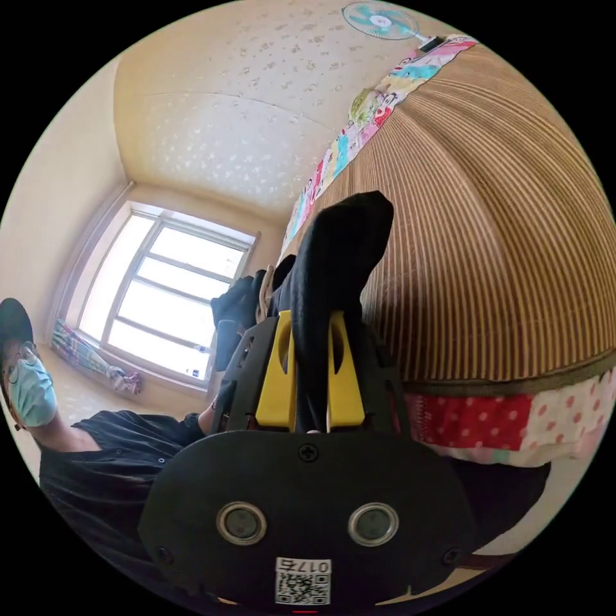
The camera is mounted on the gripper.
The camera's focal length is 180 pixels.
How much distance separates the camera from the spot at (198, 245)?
173.2 cm

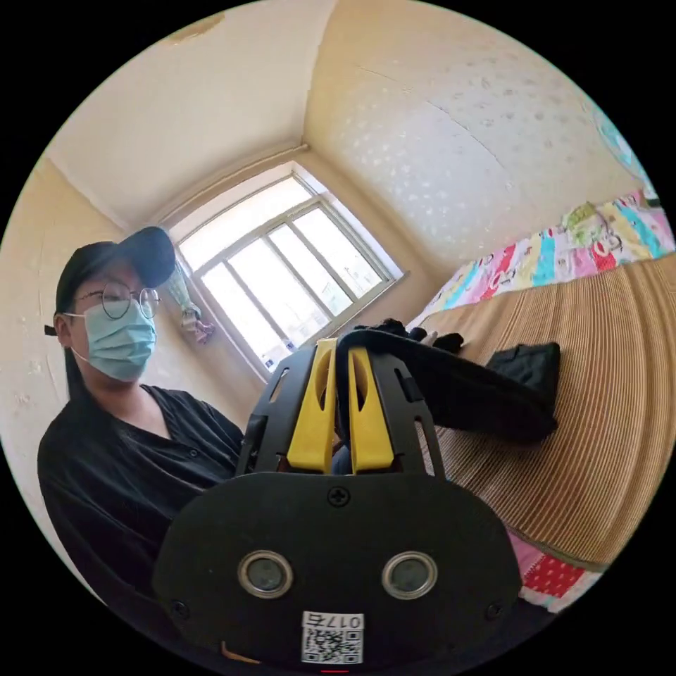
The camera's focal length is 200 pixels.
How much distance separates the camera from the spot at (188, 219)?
139.4 cm

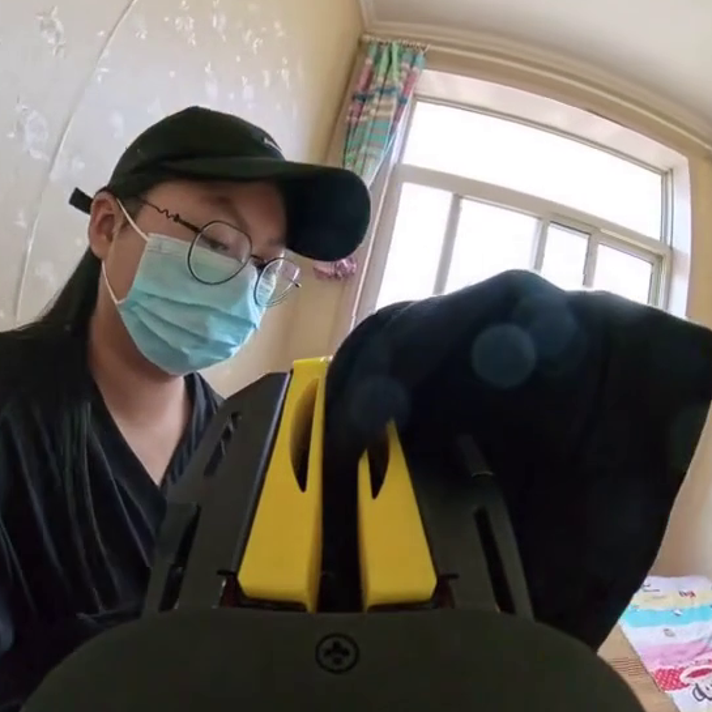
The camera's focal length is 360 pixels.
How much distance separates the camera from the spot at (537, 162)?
175.3 cm

